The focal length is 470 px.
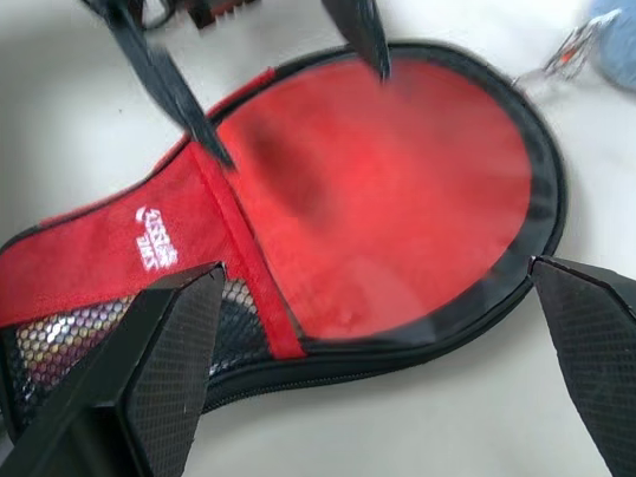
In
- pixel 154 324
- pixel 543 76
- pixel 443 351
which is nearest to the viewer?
pixel 154 324

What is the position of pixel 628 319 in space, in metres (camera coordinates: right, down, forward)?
(0.047, 0.012, 0.069)

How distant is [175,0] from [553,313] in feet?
0.607

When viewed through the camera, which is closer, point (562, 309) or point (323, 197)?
point (562, 309)

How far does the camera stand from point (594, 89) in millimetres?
251

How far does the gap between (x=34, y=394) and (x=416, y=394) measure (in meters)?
0.161

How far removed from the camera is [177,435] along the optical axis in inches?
2.92

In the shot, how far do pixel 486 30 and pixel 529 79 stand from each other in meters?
0.042

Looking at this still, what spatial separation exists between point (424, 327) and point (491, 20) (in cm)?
19.4

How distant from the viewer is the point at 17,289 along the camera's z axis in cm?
21.3

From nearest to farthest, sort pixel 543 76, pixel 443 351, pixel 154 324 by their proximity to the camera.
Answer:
pixel 154 324
pixel 443 351
pixel 543 76

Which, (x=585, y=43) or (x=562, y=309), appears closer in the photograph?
(x=562, y=309)

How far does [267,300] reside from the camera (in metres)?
0.204

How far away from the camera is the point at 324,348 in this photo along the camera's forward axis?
7.66 inches

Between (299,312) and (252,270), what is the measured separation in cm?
2.8

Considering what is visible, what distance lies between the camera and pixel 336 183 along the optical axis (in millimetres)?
229

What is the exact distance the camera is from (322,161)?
234mm

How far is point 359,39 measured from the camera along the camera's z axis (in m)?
0.190

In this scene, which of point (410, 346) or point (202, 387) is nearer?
point (202, 387)

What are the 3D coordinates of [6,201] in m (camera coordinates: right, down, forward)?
(-0.166, -0.020, 0.250)

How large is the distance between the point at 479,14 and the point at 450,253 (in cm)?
16.0

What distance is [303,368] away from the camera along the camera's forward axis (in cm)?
19.2

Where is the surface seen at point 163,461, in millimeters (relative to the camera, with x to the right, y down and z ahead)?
(-23, 33, 69)
